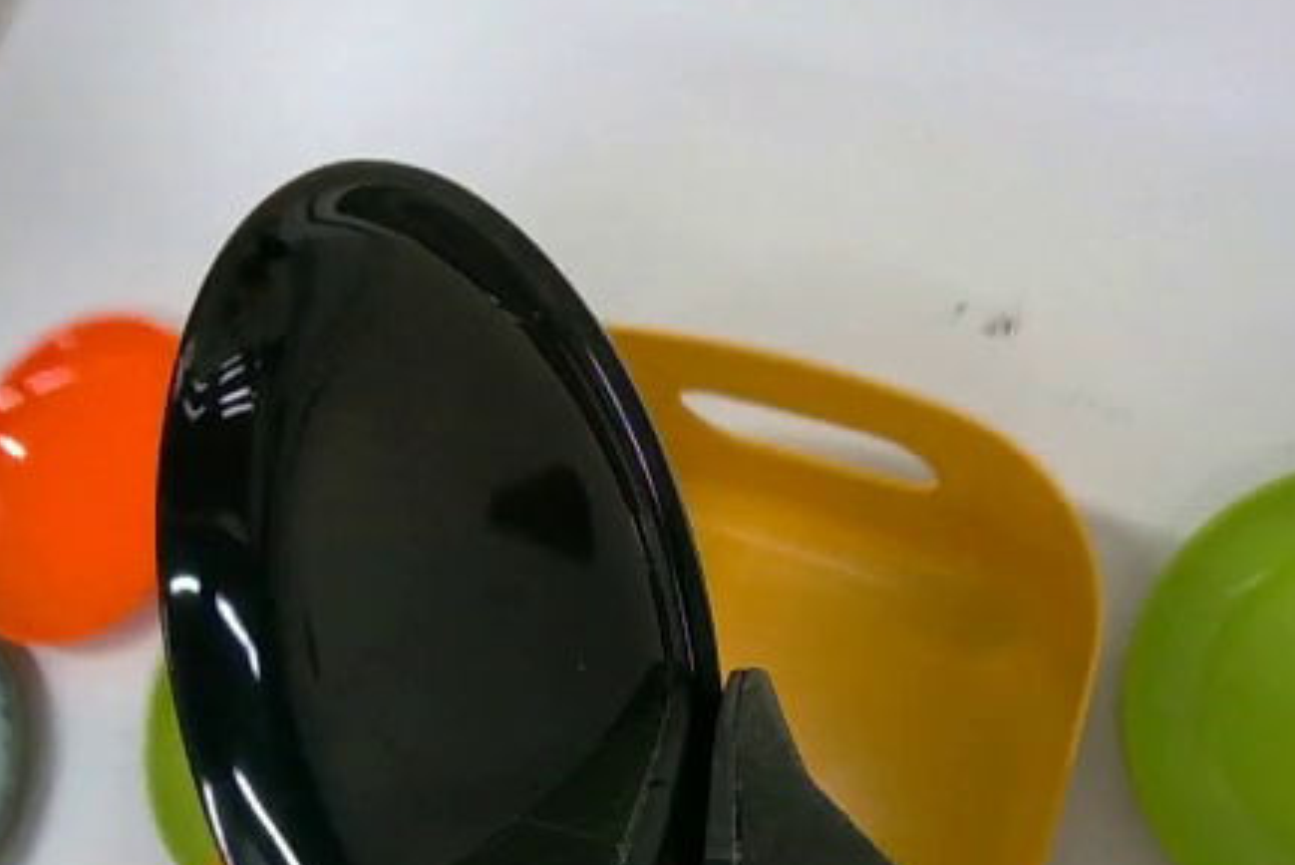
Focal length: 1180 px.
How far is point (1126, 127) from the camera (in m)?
0.411
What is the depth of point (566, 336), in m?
0.139
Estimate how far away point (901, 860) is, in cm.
37.7
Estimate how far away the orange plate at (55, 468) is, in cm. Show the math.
Physical span ~ 14.5 cm
Edges: (41, 641), (71, 325)
Span in pixels = sqrt((71 - 41)**2 + (641 - 325)**2) = 317 px
Depth = focal length * physical span / span in pixels = 1180 * 14.5 / 317 = 54.0 cm
